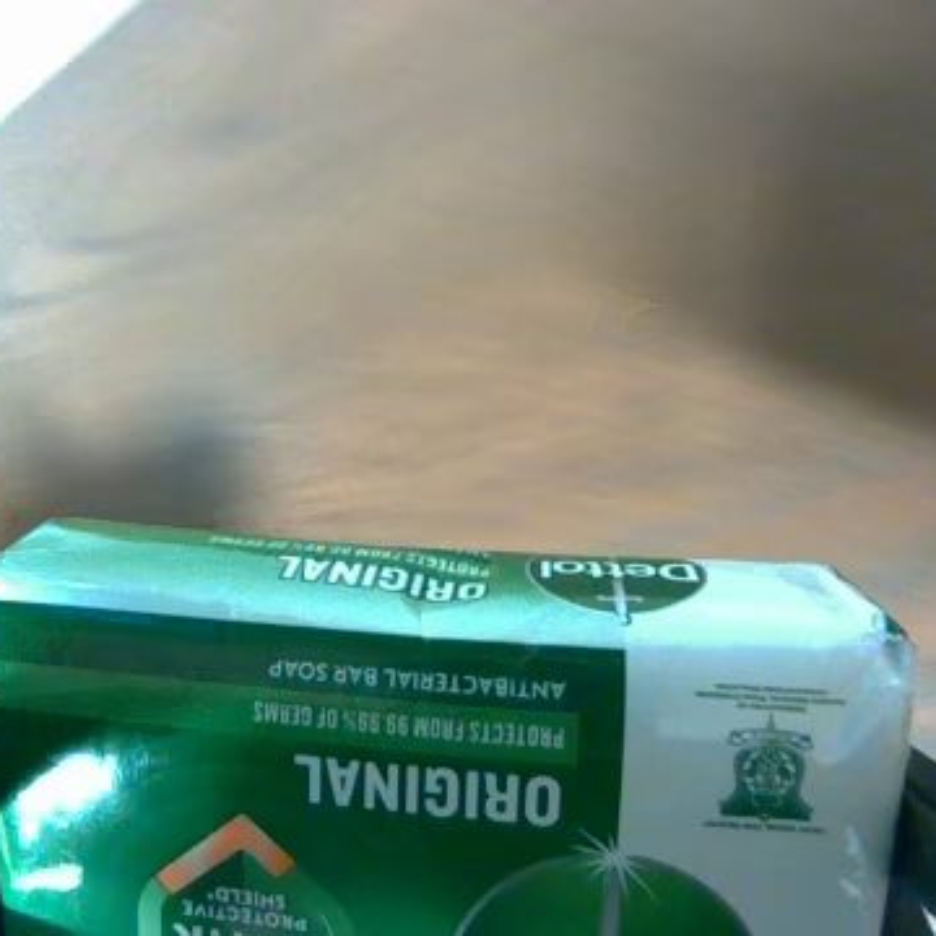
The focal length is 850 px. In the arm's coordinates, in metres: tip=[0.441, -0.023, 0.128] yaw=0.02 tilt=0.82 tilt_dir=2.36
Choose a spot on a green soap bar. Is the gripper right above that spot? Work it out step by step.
Green soap bar: pixel (448, 729)
Spot straight below the gripper: (411, 773)
Error right in the picture ≈ 0.017 m
Error up in the picture ≈ 0.009 m
Picture right, in the arm's axes = (cos(yaw), sin(yaw)) = (cos(0.02), sin(0.02)) = (1.000, 0.020)
Picture up, in the arm's axes = (-sin(yaw), cos(yaw)) = (-0.020, 1.000)
Move = error right * picture right + error up * picture up = 0.017 * (1.000, 0.020) + 0.009 * (-0.020, 1.000) = (0.017, 0.009) m
Goal = tip + move = (0.441, -0.023) + (0.017, 0.009) = (0.458, -0.014) m
Length of the move = sqrt(0.017^2 + 0.009^2) = 0.019 m
Lined up (within 0.02 m)? 0.019 < 0.02, so yes
